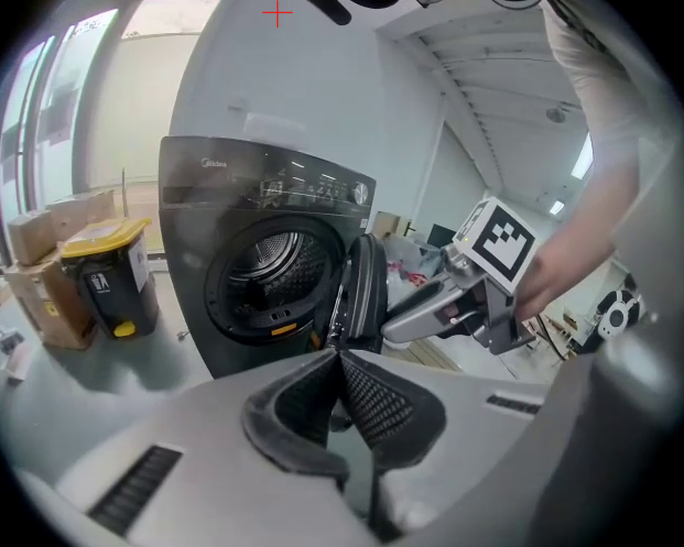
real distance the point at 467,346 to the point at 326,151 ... 248.6 centimeters
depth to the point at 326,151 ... 107.0 centimeters
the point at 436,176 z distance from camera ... 214.6 centimeters
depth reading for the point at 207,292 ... 34.7 centimeters
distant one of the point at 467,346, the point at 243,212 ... The point at 467,346
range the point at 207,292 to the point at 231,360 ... 30.9 centimeters
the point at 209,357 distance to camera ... 42.5 centimeters
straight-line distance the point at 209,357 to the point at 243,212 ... 47.5 centimeters
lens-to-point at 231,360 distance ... 49.3 centimeters
